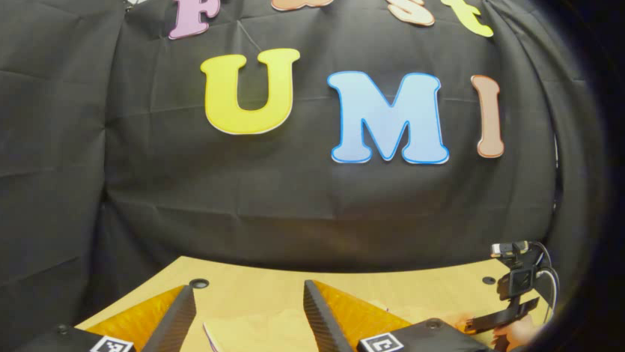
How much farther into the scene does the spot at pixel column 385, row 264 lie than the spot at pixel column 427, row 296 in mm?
174 mm.

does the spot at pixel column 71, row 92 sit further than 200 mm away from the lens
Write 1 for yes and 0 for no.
1

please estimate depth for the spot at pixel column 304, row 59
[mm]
693 mm.

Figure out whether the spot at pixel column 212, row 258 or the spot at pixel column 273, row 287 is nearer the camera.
The spot at pixel column 273, row 287.

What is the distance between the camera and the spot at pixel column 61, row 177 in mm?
495 mm.

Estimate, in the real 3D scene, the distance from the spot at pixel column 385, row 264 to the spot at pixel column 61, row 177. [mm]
1180 mm.

